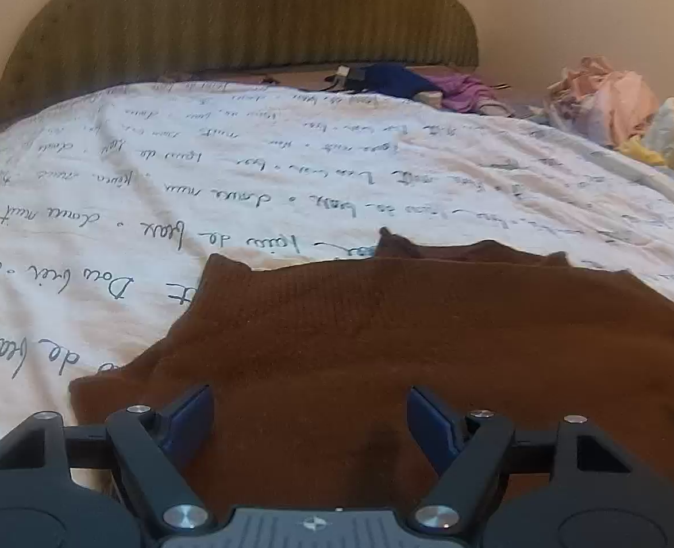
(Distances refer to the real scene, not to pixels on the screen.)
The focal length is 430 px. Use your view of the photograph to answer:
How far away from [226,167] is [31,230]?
0.606 feet

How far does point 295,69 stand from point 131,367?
122.0 centimetres

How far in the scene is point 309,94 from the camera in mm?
560

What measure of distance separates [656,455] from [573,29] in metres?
2.280

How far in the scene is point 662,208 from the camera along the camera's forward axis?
0.452 m

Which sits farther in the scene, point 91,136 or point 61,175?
point 91,136

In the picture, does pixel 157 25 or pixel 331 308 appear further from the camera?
pixel 157 25

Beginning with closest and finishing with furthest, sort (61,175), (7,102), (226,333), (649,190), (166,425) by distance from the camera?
(166,425) → (226,333) → (61,175) → (649,190) → (7,102)

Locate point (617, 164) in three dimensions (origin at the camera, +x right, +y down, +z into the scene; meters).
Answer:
(0.437, -0.172, 0.545)

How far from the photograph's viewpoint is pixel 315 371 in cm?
18.5

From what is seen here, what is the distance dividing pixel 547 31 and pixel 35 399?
243.4cm

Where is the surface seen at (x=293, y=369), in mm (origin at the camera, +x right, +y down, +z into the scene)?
(-19, 42, 185)

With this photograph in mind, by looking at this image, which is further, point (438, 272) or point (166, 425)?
point (438, 272)

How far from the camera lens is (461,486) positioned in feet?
0.225

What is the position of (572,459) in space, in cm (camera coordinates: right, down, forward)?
(5.0, 3.8, 7.3)

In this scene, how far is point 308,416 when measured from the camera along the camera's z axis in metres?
0.167

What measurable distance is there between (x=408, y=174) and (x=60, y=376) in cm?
36.1

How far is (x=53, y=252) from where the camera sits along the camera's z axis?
0.775ft

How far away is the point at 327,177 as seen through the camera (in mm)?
392

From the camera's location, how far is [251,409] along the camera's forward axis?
165 mm

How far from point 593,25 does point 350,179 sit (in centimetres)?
210.6

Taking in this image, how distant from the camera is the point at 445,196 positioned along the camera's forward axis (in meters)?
0.401

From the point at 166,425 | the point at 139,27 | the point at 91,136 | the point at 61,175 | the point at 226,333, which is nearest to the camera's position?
the point at 166,425
